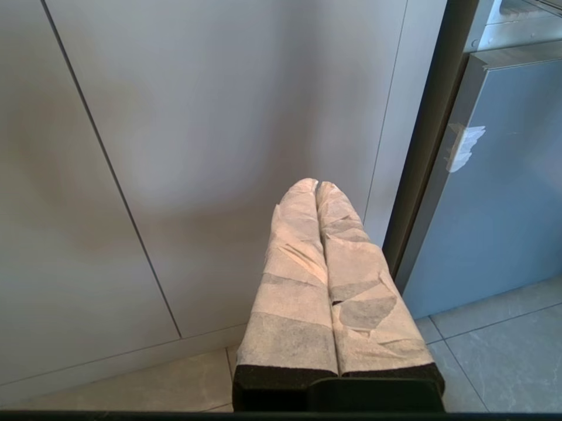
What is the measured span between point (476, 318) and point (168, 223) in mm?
950

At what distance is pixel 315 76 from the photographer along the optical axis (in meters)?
0.581

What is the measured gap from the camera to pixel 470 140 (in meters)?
0.662

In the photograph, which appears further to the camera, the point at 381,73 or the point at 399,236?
the point at 399,236

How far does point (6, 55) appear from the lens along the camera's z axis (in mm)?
440

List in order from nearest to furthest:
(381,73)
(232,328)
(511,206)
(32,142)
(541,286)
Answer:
(32,142), (381,73), (511,206), (232,328), (541,286)

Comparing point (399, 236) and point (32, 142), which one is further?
point (399, 236)

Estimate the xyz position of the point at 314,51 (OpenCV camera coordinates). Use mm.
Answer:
(46, -227, 551)

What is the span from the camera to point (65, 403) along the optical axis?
93.8cm

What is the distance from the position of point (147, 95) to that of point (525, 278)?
3.793 ft

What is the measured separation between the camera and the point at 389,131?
703 millimetres

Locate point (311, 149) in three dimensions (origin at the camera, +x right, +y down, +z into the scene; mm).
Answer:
(49, -107, 673)

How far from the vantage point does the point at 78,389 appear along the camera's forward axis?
0.967 meters

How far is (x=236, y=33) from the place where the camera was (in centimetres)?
50.1

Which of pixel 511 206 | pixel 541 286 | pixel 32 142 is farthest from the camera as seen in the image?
pixel 541 286

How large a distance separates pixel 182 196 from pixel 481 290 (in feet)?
2.977

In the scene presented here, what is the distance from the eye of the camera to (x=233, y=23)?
1.613ft

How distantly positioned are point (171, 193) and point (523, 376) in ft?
3.377

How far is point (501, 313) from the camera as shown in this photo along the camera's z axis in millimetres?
1155

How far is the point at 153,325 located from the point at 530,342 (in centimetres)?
102.9

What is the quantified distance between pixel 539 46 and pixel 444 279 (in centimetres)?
57.4

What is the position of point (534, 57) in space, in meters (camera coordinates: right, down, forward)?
(0.396, -0.240, 0.606)

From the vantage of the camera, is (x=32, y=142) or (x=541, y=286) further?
(x=541, y=286)
